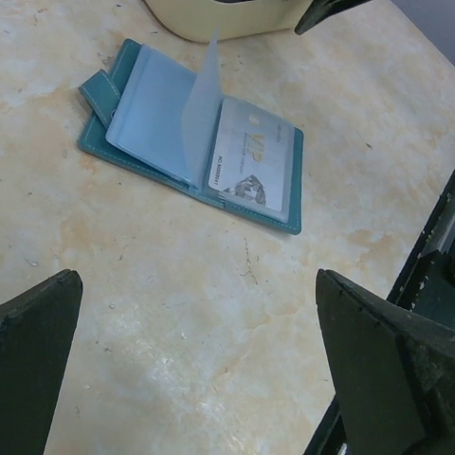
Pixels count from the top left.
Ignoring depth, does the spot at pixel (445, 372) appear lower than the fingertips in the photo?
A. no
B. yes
B.
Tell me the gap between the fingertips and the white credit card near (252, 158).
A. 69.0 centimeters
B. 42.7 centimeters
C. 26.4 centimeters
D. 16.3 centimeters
D.
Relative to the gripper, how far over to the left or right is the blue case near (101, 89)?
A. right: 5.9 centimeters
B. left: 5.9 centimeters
B.
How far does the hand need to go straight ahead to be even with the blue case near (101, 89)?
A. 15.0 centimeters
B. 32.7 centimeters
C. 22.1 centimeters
A.
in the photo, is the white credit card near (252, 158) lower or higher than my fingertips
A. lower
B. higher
B.
